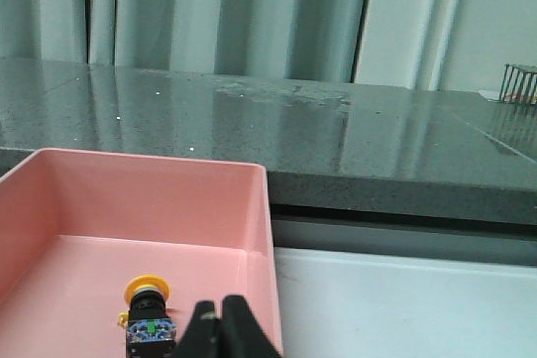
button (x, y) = (150, 324)
